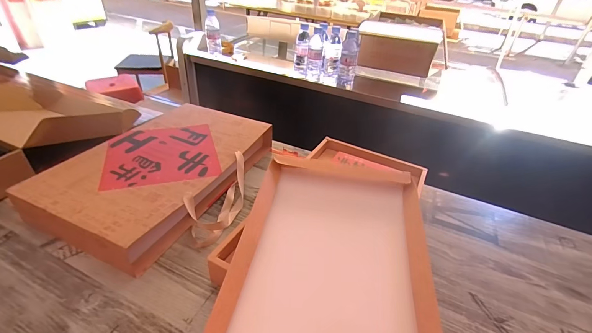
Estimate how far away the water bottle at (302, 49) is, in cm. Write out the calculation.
Edge pixels: (305, 23), (298, 73)
Physical size ≈ 19.8 cm
Size in the image = √((305 - 298)² + (73 - 23)²) = 50 px
Focal length ≈ 290 px
Distance = focal length · physical size / size in the image = 290 · 19.8 / 50 = 114.8 cm
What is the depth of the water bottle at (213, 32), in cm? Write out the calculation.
Edge pixels: (210, 9), (215, 55)
Physical size ≈ 19.8 cm
Size in the image = √((215 - 210)² + (55 - 9)²) = 46 px
Distance = focal length · physical size / size in the image = 290 · 19.8 / 46 = 124.8 cm
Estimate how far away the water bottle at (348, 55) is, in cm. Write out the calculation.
Edge pixels: (352, 29), (344, 88)
Physical size ≈ 22.5 cm
Size in the image = √((352 - 344)² + (88 - 29)²) = 60 px
Distance = focal length · physical size / size in the image = 290 · 22.5 / 60 = 108.8 cm
